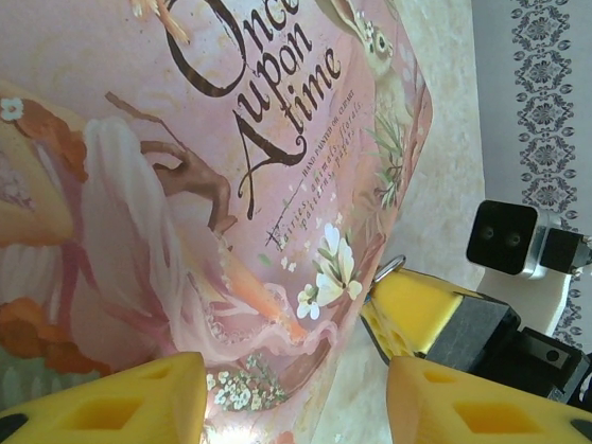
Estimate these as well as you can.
Subtracting the depth of the pink illustrated rectangular tin seen at (x=119, y=210) from that of the point at (x=568, y=352) gives 0.117 m.
Relative to the camera, the point at (x=419, y=109) sits at a depth of 0.205 m.
From where the picture was taken, the point at (x=168, y=144) is about 0.095 m away.
The pink illustrated rectangular tin seen at (x=119, y=210) lies at a distance from the point at (x=568, y=352) of about 0.216 m.
Looking through the camera, the point at (x=2, y=368) is about 0.068 m away.
The range from the camera to the point at (x=61, y=261) is 0.076 m.
The point at (x=97, y=281) has a depth from the camera of 0.082 m.
